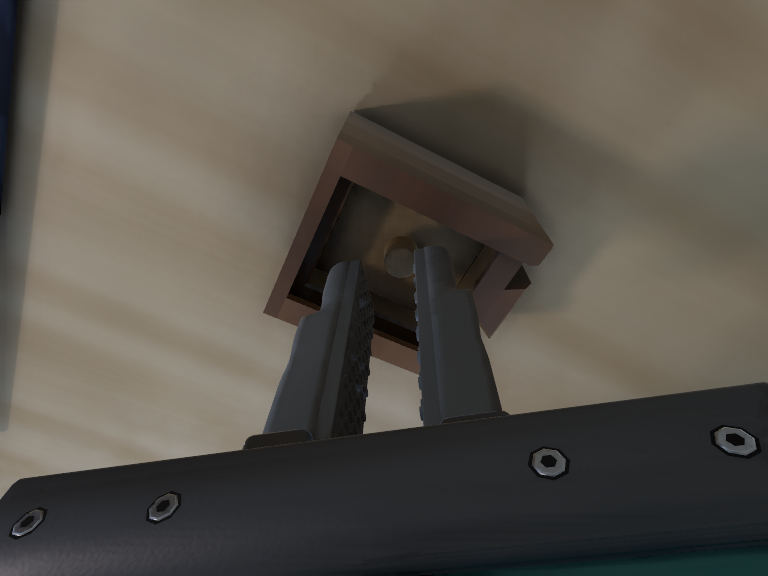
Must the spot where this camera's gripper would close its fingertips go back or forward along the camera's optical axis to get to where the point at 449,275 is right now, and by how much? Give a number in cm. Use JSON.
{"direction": "back", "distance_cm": 2.4}

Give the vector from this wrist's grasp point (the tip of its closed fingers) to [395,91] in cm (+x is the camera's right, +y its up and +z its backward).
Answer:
(0.1, 6.6, -1.1)

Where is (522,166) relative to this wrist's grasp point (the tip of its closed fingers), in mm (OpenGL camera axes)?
(49, 43, -23)

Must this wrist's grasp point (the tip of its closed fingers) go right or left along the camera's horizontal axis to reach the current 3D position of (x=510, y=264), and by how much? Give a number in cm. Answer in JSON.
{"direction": "right", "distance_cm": 3.9}

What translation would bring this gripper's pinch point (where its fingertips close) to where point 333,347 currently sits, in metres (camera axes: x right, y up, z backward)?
(-0.015, -0.016, 0.043)

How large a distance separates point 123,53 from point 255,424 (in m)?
0.176

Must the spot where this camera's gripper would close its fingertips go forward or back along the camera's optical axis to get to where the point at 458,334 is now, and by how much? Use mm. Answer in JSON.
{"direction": "back", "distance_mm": 50}

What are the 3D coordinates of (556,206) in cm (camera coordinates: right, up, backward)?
(6.7, 3.2, -18.3)

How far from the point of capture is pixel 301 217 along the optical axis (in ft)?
0.617

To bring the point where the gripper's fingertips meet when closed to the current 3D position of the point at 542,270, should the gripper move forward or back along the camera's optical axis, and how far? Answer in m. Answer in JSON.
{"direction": "forward", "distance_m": 0.044}

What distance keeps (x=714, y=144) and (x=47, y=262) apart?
0.882 feet

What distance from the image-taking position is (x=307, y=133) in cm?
17.2

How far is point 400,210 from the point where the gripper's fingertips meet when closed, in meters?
0.026

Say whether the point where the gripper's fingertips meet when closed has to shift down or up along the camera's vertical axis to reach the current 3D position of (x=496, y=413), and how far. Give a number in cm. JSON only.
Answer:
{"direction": "down", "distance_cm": 2.4}

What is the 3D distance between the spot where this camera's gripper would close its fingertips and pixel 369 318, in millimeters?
16

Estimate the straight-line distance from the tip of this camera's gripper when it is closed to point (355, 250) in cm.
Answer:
2.4

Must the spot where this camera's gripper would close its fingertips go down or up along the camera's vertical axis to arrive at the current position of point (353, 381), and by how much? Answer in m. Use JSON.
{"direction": "down", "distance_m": 0.024}

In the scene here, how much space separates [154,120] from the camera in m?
0.171

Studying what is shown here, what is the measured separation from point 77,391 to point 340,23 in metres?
0.216

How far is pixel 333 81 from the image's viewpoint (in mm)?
163
